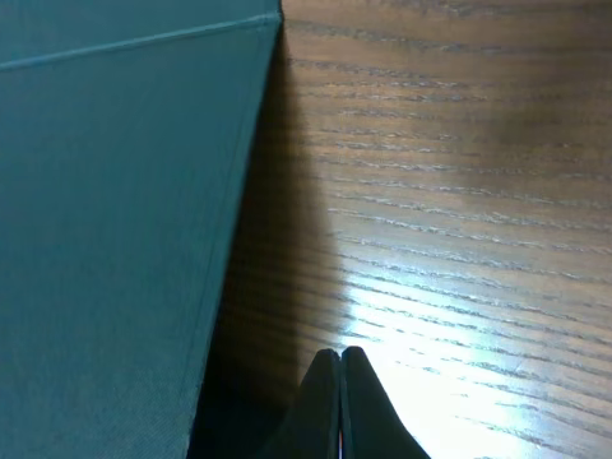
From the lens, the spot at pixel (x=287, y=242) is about 176 mm away.
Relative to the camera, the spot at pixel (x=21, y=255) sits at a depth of 178 mm.
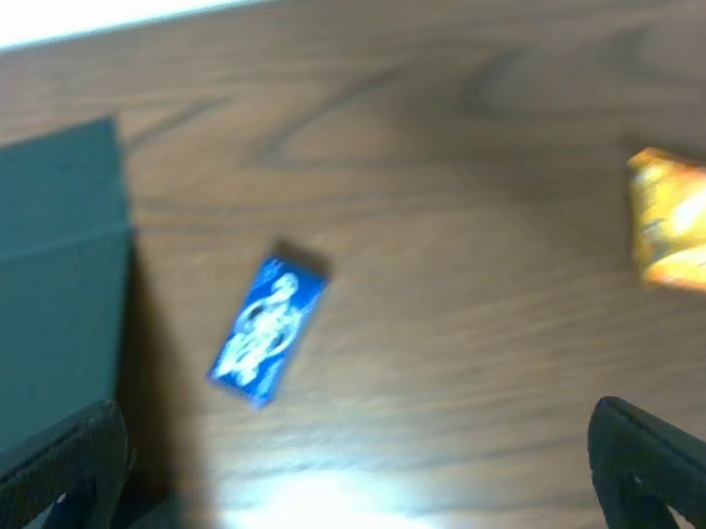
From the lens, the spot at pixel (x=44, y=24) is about 328 mm away.
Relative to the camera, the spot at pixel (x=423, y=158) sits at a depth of 297 mm.
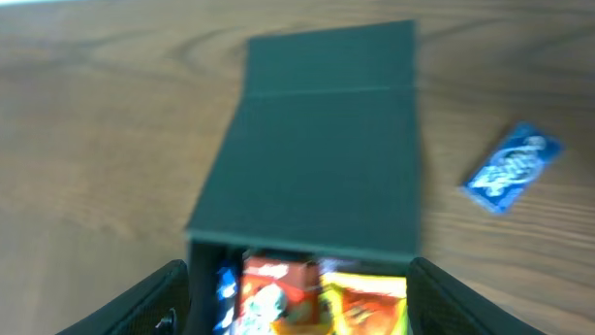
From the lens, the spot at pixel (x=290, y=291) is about 285 mm away.
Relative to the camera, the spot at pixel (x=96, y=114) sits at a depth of 461 mm.
